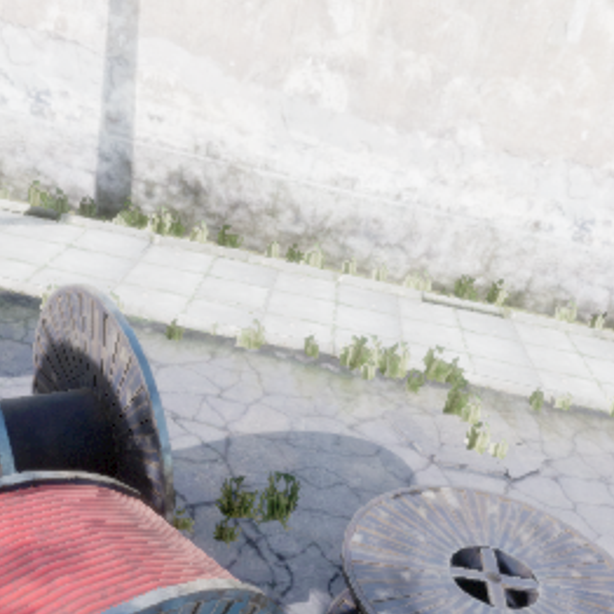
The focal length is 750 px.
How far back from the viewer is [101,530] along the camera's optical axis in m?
2.83

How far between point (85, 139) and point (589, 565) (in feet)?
34.8

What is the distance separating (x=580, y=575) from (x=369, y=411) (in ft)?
12.8

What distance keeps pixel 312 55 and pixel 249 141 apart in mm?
1646

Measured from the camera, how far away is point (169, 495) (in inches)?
170

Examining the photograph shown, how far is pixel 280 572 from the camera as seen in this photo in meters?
5.70

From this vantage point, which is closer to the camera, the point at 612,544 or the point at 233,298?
the point at 612,544

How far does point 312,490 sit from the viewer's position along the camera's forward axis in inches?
269

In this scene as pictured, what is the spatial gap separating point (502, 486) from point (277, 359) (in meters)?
3.27

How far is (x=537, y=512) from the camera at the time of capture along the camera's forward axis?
5.52 m

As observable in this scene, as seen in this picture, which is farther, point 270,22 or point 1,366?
point 270,22

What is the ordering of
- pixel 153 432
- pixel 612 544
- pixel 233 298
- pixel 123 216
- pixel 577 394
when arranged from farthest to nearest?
pixel 123 216
pixel 233 298
pixel 577 394
pixel 612 544
pixel 153 432

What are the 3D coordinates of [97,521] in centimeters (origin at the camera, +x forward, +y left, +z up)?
(291, 80, -84)

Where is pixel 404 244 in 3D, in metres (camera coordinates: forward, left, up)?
(13.10, -1.73, 0.99)

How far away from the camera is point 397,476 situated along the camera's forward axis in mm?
7317

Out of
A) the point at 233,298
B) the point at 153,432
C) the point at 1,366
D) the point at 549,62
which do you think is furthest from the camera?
the point at 549,62

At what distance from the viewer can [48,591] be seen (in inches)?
96.6

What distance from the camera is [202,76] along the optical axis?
1248cm

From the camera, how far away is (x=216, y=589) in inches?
105

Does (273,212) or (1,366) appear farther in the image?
(273,212)

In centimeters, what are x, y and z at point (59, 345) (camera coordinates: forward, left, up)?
(537, 166, -31)

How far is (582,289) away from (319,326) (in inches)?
210

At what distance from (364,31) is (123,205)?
188 inches
